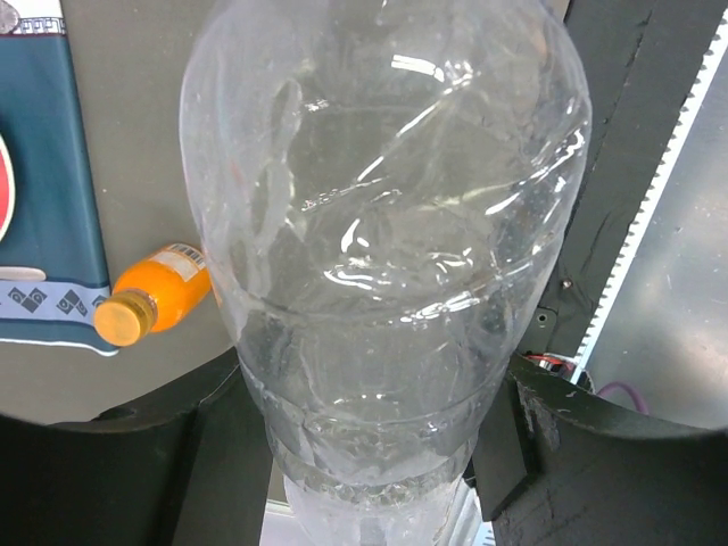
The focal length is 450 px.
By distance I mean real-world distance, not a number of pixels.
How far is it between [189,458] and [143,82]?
0.41m

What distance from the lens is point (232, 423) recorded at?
0.09 m

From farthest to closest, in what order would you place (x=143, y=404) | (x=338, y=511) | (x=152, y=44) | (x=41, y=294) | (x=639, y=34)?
(x=41, y=294), (x=152, y=44), (x=639, y=34), (x=338, y=511), (x=143, y=404)

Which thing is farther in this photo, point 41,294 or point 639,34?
point 41,294

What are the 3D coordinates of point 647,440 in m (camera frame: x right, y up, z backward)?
(0.031, -0.019, -0.050)

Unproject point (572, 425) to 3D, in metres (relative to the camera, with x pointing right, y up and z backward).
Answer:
(0.031, -0.023, -0.067)

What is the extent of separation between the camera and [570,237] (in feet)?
1.33

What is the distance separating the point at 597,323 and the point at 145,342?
0.47 meters

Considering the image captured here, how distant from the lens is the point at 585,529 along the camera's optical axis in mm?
65

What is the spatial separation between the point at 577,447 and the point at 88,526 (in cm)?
6.5

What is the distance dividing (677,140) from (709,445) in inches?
16.70

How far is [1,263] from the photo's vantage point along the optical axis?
1.508 feet

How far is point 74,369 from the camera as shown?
50.4 cm

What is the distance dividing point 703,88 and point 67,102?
1.789ft

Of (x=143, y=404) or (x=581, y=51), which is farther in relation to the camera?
(x=581, y=51)

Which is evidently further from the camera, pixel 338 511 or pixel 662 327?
pixel 662 327

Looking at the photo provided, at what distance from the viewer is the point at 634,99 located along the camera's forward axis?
0.36m

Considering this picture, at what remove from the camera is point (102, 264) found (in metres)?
0.45

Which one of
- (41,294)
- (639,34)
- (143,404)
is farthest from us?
(41,294)

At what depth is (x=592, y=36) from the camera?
35.4 cm

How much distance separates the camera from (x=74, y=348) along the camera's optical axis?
0.49 m

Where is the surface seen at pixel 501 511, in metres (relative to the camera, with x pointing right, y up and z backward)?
(0.030, -0.054, -0.100)

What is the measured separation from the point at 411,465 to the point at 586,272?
0.38 meters
